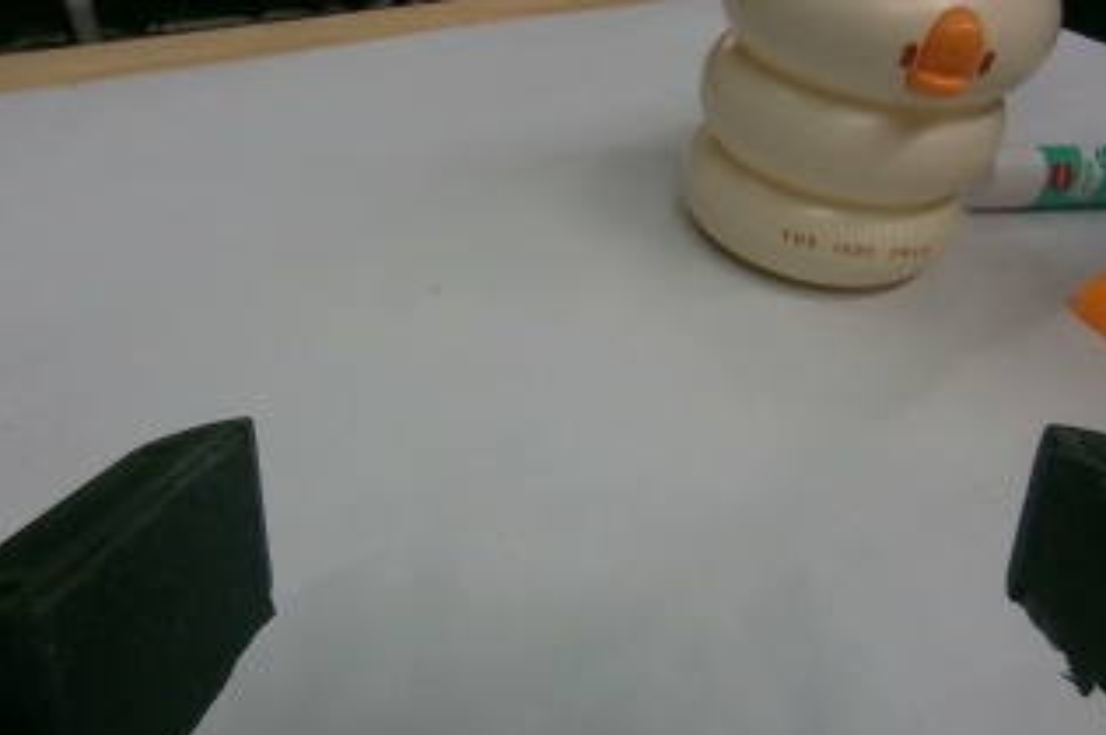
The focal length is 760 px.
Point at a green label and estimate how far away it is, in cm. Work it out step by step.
Location: (1093, 173)
Opposite edges: (1092, 148), (1092, 204)
Size in the image = 204 - 148 = 56 px
Physical size ~ 2.3 cm
Depth = focal length * physical size / size in the image = 760 * 2.3 / 56 = 31.2 cm
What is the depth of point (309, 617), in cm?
16.2
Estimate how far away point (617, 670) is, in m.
0.162
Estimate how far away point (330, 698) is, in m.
0.151
